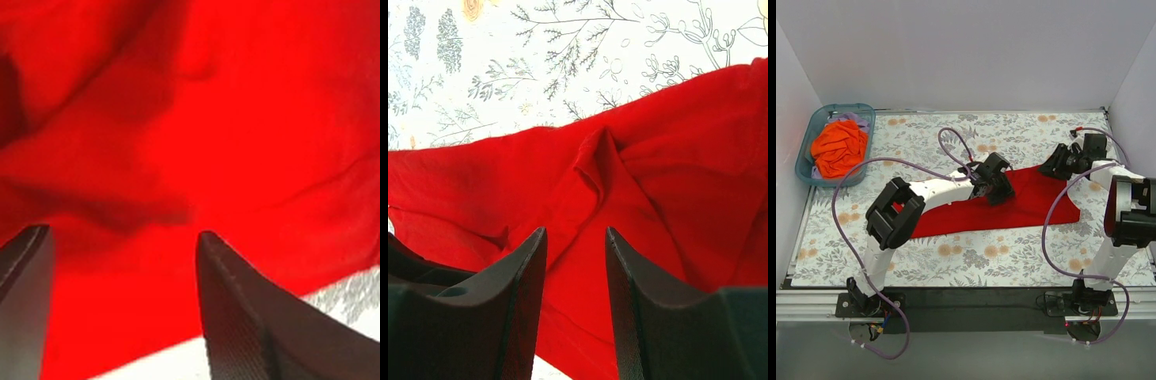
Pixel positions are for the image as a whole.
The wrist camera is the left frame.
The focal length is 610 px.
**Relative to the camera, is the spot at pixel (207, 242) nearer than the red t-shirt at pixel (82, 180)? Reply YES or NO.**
YES.

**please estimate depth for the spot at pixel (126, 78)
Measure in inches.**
6.1 in.

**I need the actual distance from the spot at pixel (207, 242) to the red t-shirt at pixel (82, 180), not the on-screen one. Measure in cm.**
4.4 cm.

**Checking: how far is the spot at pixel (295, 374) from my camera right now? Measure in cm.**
6.7 cm.

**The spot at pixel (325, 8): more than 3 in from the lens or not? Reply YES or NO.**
YES.

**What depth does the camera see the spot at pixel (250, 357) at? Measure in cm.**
8.7 cm.

